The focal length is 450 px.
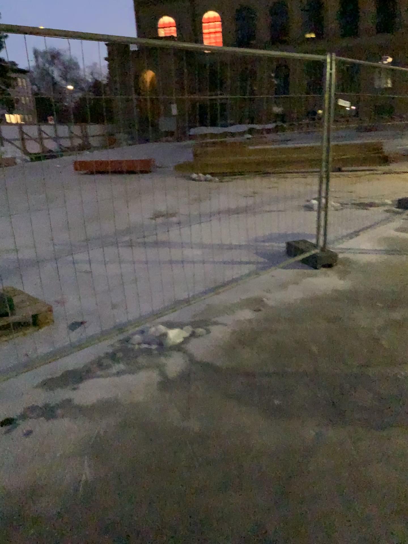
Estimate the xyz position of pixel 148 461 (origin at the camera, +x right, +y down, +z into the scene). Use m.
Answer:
(-0.25, 0.89, 2.06)

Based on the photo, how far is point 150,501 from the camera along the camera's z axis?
1.84 metres

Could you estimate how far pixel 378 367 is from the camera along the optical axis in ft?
8.96

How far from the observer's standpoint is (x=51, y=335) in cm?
325

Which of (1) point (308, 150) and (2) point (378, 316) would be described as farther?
(1) point (308, 150)

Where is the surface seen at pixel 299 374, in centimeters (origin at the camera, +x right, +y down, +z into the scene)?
(58, 65, 270)

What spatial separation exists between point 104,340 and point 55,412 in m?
0.79

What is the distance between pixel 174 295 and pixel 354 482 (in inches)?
93.6

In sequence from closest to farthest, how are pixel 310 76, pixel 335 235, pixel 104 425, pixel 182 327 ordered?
pixel 104 425, pixel 182 327, pixel 310 76, pixel 335 235

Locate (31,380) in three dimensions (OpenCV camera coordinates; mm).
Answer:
(-1051, 702, 2773)

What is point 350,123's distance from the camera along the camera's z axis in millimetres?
4562

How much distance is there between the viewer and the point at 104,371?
112 inches

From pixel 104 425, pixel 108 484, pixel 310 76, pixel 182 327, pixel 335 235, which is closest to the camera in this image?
pixel 108 484

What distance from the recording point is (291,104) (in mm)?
3789

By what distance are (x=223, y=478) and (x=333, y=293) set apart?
2.31 meters

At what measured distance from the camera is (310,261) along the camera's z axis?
4.48 meters

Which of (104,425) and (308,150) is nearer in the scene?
(104,425)

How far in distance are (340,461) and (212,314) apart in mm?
1755

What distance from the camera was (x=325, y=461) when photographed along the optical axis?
2.01 meters

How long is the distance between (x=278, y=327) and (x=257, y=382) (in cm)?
75

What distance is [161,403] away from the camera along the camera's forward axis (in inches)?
97.8

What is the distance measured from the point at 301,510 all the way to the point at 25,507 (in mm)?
1113
